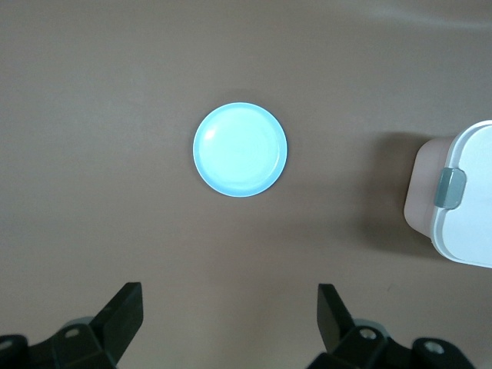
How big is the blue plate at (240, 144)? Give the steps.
True size: about 18.5 cm
Opposite edges: (240, 102), (240, 196)
Size in the image = 196 - 102 = 94 px
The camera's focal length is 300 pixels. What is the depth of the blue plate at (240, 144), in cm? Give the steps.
Distance = focal length * true size / size in the image = 300 * 18.5 / 94 = 59.0 cm
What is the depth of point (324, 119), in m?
0.608
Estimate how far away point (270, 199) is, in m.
0.624
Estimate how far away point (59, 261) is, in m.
0.623
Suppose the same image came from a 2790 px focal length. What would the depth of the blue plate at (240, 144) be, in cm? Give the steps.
Distance = focal length * true size / size in the image = 2790 * 18.5 / 94 = 549.1 cm
